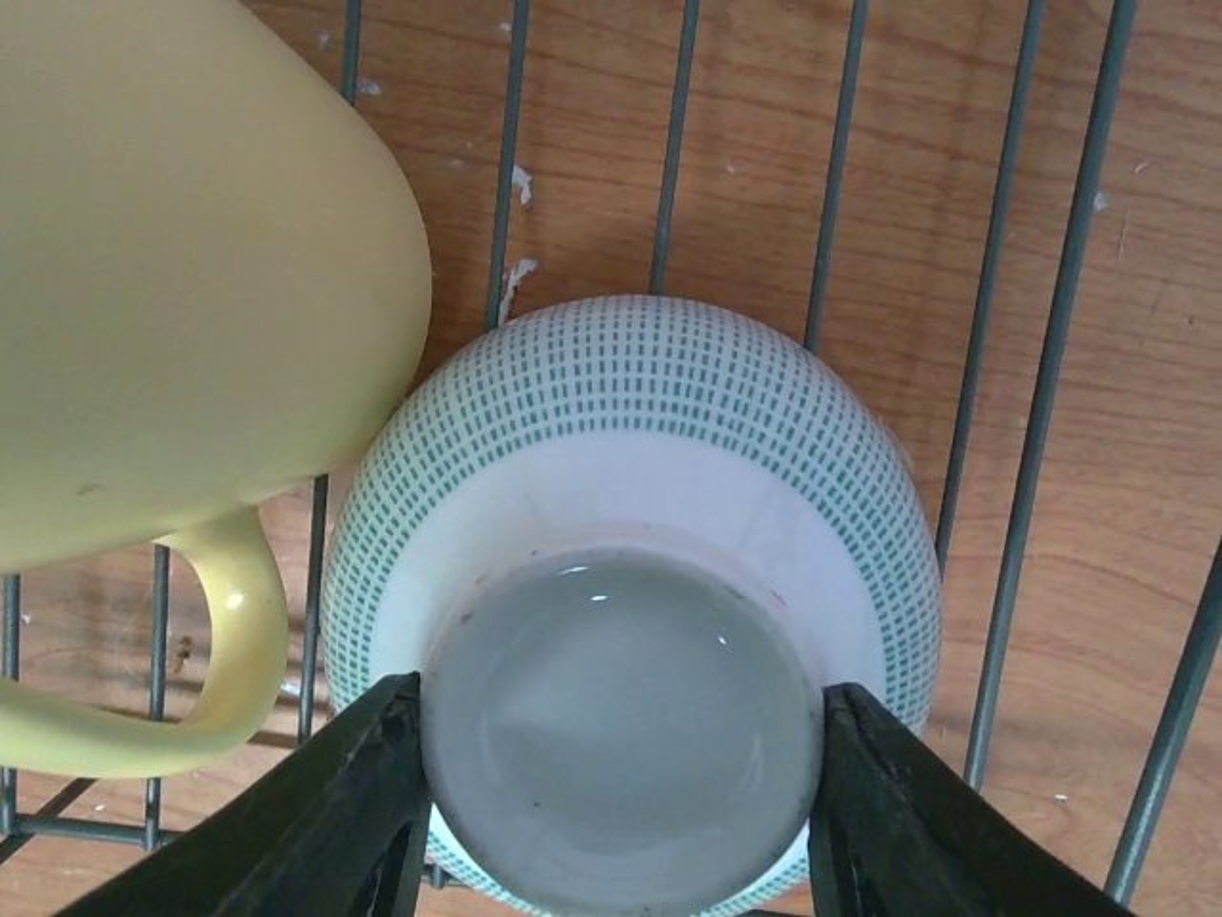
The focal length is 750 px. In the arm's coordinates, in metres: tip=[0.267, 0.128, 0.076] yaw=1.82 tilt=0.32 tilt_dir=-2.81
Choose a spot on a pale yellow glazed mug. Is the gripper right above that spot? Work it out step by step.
Pale yellow glazed mug: pixel (214, 253)
Where the gripper would land: (622, 709)
Offset right in the image ~ -0.039 m
Offset up in the image ~ 0.056 m
Image right, in the arm's axes = (cos(yaw), sin(yaw)) = (cos(1.82), sin(1.82)) = (-0.247, 0.969)
Image up, in the arm's axes = (-sin(yaw), cos(yaw)) = (-0.969, -0.247)
Move = offset right * image right + offset up * image up = -0.039 * (-0.247, 0.969) + 0.056 * (-0.969, -0.247) = (-0.045, -0.052) m
Goal = tip + move = (0.267, 0.128) + (-0.045, -0.052) = (0.222, 0.076) m
Length of the move = sqrt((-0.045)**2 + (-0.052)**2) = 0.069 m
Lined up (within 0.02 m)? 0.069 >= 0.02, so no
